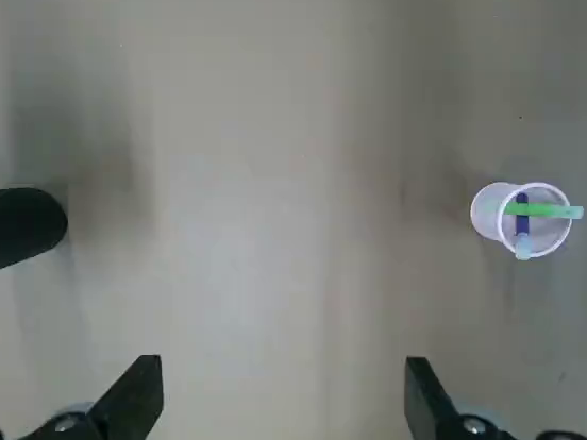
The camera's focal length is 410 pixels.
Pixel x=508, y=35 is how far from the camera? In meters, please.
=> 0.544 meters, roughly.
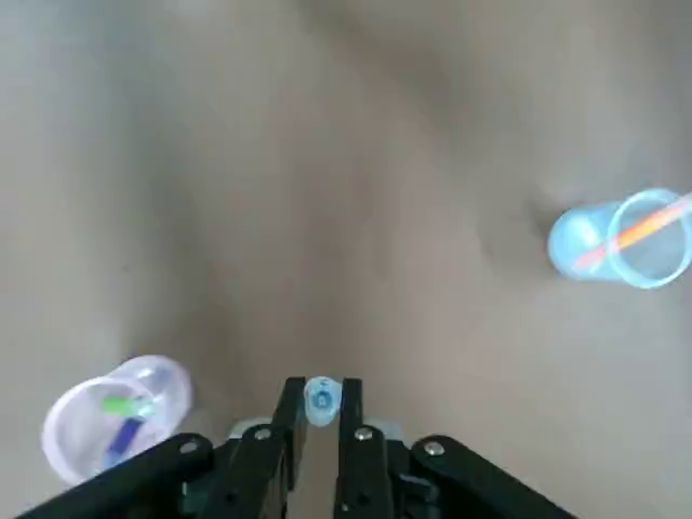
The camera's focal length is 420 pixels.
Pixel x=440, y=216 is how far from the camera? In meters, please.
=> 0.472 meters, roughly.
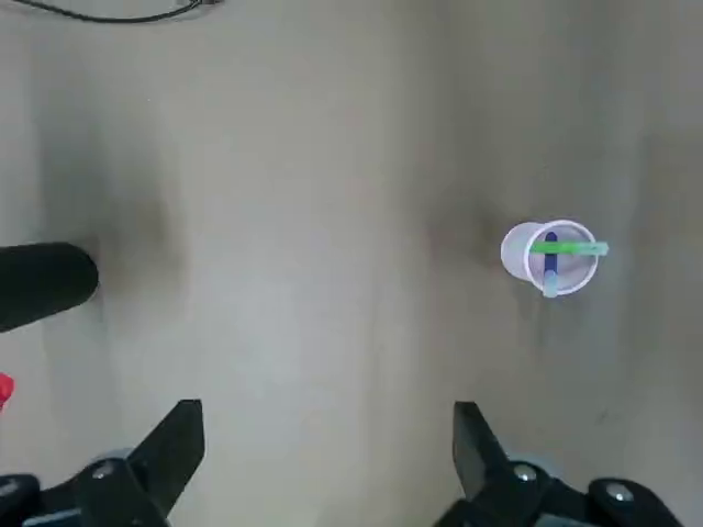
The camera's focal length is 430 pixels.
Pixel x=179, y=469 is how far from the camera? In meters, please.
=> 0.125 meters, roughly.
